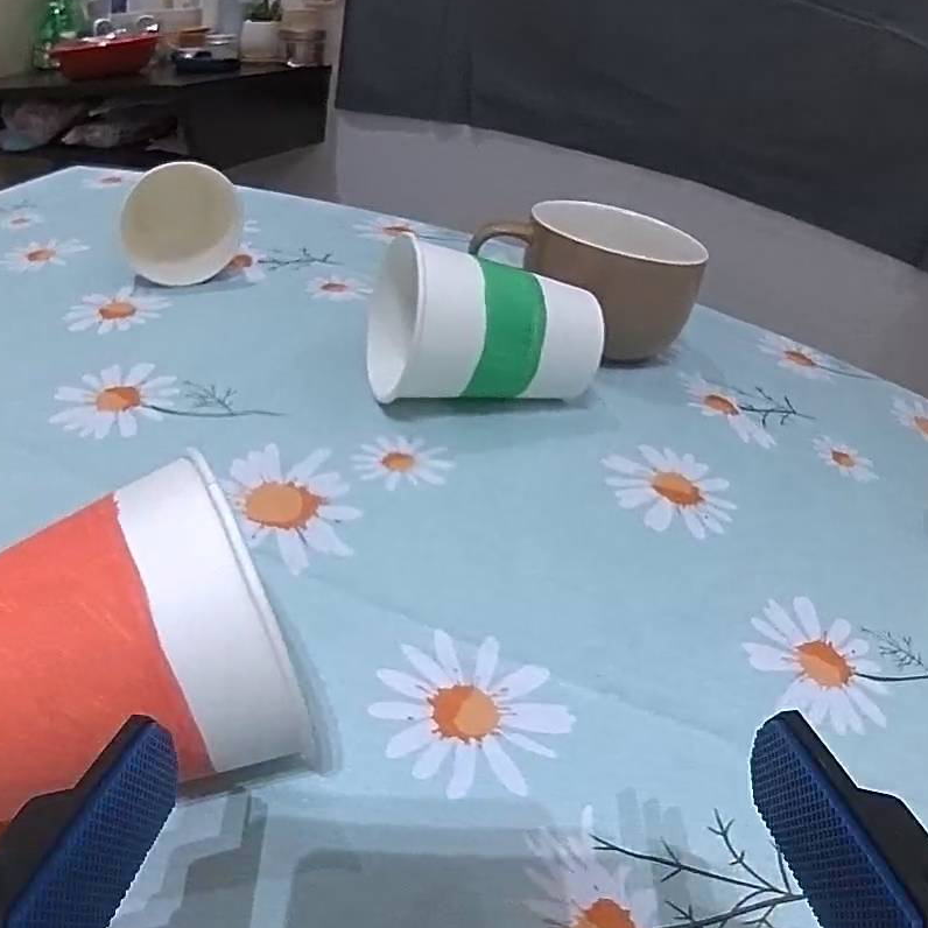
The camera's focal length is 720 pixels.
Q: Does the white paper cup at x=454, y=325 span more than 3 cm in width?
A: yes
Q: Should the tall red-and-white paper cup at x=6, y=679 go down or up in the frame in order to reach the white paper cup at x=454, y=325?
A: up
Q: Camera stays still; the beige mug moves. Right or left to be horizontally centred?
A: left
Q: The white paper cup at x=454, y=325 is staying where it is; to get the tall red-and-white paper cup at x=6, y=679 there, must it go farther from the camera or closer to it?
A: farther
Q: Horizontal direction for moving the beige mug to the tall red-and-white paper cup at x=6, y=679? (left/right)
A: left
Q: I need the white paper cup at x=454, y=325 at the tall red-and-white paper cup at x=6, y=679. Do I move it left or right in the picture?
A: left
